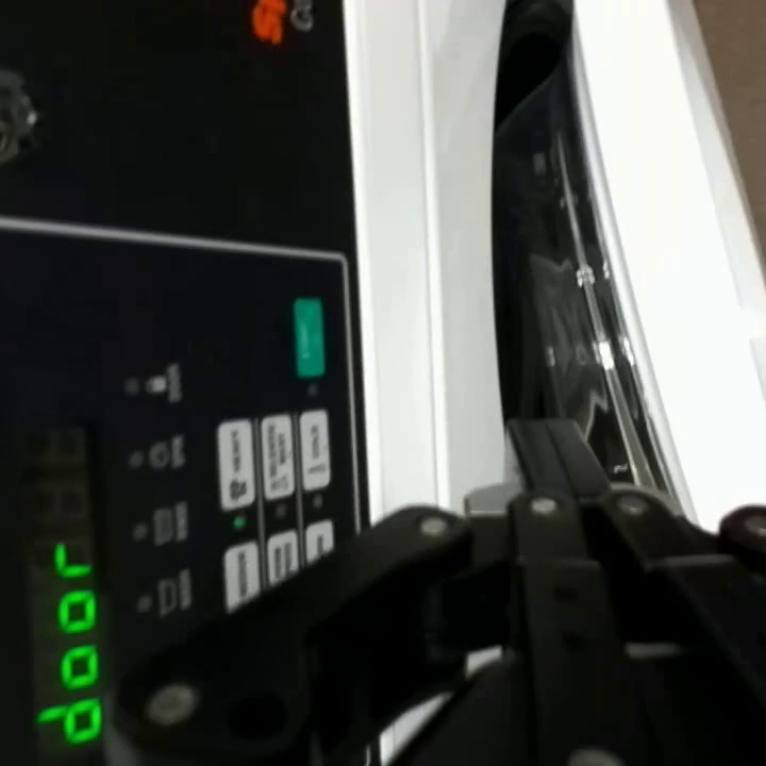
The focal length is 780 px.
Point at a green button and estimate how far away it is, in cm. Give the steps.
Position in the image: (310, 337)
Endpoints: (309, 298), (309, 379)
Apparent size = 379 - 298 = 81 px
Physical size ≈ 2.4 cm
Depth = focal length * physical size / apparent size = 780 * 2.4 / 81 = 23.1 cm
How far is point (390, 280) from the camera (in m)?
0.268
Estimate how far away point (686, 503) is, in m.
0.343
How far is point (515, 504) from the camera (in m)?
0.129
